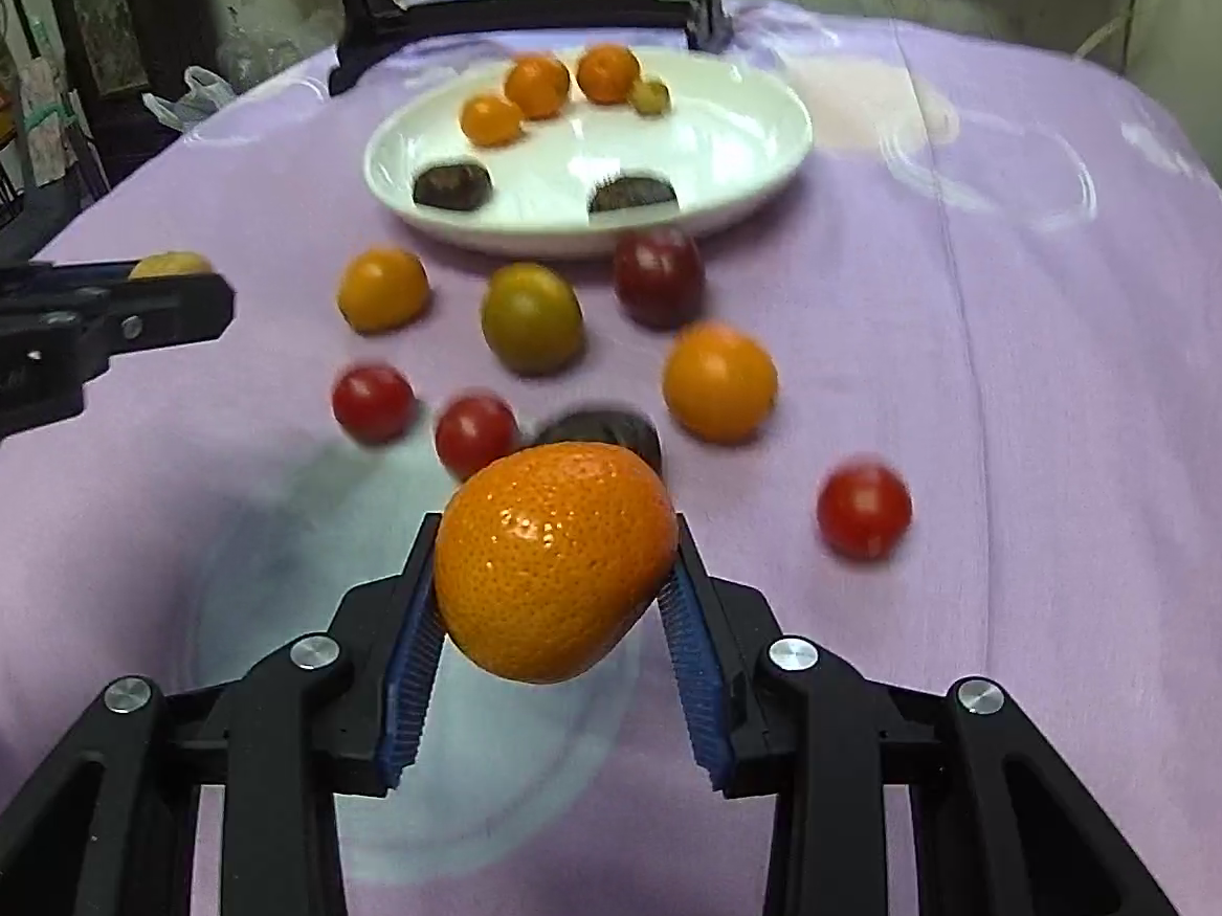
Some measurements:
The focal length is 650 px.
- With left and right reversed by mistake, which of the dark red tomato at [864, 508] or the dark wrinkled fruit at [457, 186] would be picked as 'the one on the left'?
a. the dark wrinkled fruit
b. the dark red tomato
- b
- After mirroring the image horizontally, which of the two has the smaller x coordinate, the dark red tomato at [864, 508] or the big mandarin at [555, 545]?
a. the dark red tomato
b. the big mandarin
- a
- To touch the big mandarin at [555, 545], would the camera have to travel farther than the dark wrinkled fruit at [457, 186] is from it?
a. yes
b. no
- b
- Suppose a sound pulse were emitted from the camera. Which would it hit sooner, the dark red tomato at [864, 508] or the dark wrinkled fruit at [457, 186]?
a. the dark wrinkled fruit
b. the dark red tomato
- b
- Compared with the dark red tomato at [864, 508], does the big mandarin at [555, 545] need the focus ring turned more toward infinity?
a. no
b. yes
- a
